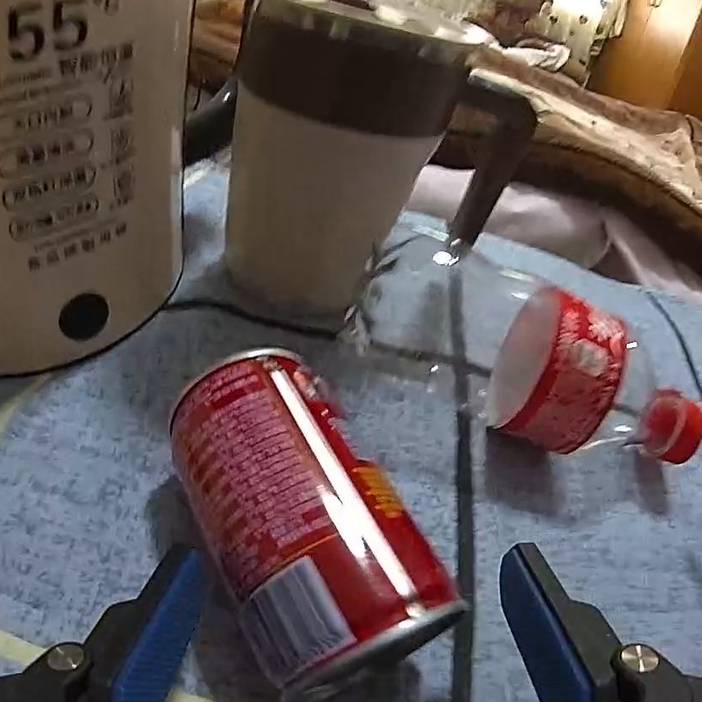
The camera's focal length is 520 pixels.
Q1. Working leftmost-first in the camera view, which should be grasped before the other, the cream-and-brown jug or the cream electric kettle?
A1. The cream electric kettle

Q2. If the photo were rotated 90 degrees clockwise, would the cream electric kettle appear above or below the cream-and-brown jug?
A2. Above

